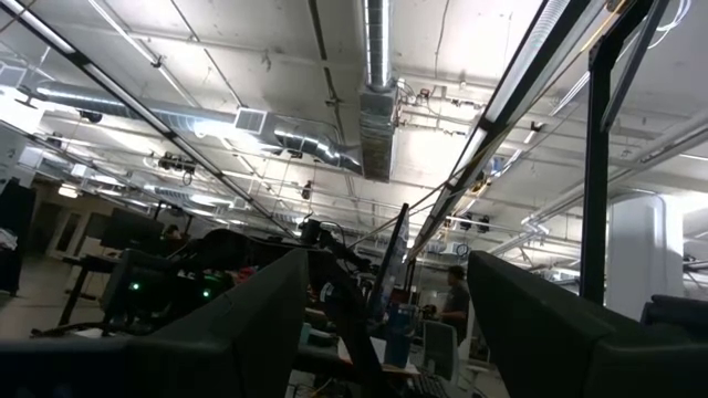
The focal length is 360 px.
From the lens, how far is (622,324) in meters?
0.063

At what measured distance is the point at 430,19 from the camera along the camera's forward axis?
213.3 cm

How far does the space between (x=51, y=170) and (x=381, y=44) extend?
4823 mm

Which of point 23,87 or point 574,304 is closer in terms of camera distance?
point 574,304

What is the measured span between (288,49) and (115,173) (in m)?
3.492

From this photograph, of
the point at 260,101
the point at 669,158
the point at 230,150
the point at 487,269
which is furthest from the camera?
the point at 230,150

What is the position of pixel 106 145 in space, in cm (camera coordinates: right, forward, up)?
(-326.2, 462.5, 74.6)

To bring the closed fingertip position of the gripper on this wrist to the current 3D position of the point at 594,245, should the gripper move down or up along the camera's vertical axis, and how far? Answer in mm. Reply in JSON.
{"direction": "down", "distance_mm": 58}

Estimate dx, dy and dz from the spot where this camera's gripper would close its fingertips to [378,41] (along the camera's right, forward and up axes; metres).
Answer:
(0.111, 1.879, 0.917)

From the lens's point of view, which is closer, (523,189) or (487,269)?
(487,269)

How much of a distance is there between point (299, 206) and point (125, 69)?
8.401 ft

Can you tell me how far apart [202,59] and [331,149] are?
51.78 inches

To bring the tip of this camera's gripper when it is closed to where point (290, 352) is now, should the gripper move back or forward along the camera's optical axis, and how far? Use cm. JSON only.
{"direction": "back", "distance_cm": 2.5}

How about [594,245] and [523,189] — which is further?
[523,189]

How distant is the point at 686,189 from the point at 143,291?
3758 mm

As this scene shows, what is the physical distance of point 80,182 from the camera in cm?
470.2

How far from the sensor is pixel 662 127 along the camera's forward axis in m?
2.458

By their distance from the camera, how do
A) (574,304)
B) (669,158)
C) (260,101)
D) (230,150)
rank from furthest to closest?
(230,150)
(260,101)
(669,158)
(574,304)

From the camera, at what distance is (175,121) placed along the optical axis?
335.3 centimetres

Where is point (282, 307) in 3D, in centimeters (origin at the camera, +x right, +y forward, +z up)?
(-1.6, 7.9, -2.3)

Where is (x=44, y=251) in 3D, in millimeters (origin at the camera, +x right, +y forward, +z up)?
(-3635, 4126, -569)

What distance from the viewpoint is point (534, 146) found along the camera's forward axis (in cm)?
283.6

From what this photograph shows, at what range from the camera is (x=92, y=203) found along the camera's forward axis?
4665 millimetres

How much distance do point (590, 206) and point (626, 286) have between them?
108.06 inches

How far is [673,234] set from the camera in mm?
2768

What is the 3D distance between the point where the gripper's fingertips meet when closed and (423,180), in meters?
4.071

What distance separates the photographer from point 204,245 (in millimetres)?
473
